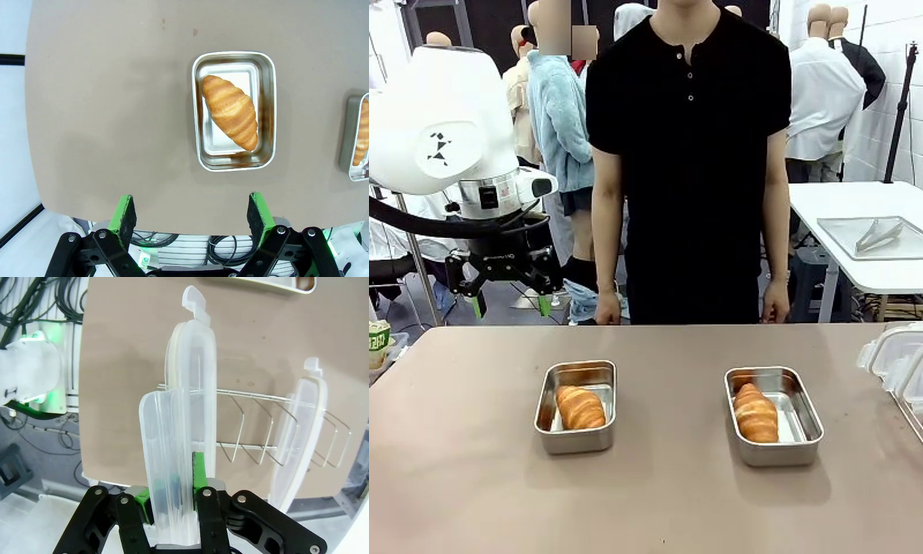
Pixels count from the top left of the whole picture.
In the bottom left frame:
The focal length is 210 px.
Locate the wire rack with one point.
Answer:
(248,415)

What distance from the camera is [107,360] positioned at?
12.36 inches

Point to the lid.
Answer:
(190, 392)

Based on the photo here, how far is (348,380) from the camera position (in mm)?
317

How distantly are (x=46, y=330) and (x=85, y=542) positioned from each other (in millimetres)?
535

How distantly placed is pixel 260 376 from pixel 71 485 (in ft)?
5.308

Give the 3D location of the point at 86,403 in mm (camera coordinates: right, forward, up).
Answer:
(-171, 337, 27)

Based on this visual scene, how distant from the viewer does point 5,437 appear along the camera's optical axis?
4.364 ft

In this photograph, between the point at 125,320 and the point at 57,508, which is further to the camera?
the point at 57,508

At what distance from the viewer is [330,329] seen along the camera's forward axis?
289mm

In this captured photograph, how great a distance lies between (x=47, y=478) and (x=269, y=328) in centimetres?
180.8

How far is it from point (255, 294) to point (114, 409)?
298mm

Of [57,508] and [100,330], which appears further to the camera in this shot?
[57,508]

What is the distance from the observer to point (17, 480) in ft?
4.229

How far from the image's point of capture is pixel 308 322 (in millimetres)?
288

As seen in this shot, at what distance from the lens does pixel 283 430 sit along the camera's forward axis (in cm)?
33.5

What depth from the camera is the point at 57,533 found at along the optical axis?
3.762ft

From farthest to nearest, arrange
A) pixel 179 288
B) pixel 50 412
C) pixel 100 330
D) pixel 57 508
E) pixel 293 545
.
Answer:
1. pixel 57 508
2. pixel 50 412
3. pixel 100 330
4. pixel 179 288
5. pixel 293 545

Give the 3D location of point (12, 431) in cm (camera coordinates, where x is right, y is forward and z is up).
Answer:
(-141.9, 130.9, -9.4)
